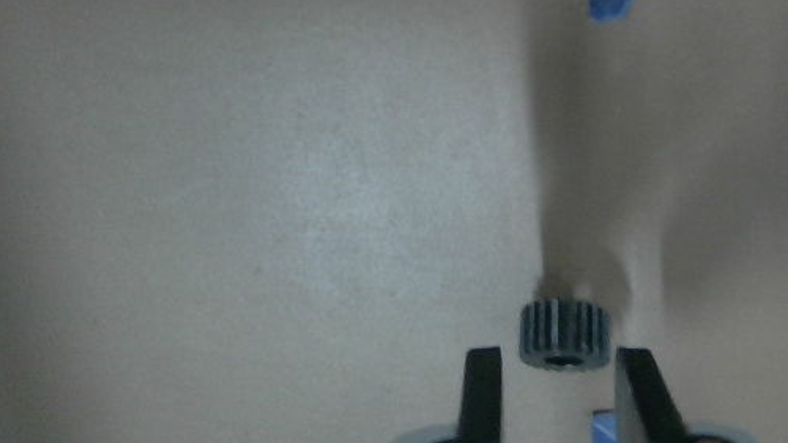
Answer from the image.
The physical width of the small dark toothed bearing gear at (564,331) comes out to 0.8 inches.
